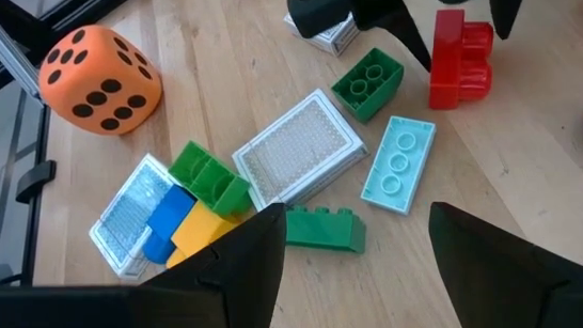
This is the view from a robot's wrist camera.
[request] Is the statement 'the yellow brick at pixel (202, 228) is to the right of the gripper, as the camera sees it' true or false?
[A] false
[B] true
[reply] [A] false
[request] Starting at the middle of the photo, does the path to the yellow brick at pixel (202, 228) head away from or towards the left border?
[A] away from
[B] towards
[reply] [B] towards
